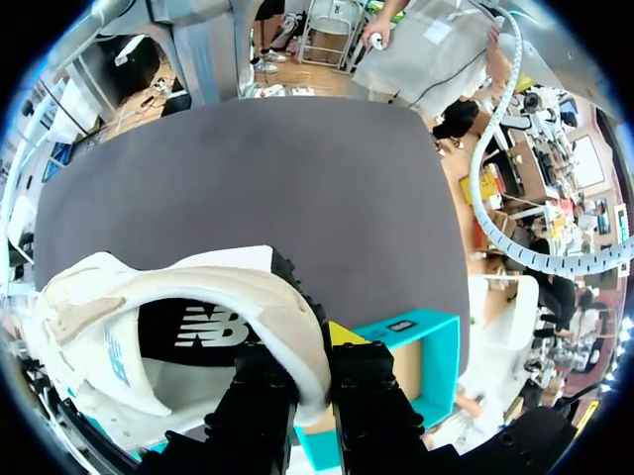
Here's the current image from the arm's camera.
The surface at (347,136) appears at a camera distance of 511 millimetres.
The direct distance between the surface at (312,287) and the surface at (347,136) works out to 401 millimetres.
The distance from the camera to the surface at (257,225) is 431 millimetres.
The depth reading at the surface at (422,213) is 526 millimetres.
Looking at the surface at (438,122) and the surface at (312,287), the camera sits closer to the surface at (312,287).
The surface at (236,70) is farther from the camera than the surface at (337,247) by 150 millimetres.
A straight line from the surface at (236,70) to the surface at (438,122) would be 1907 millimetres long.
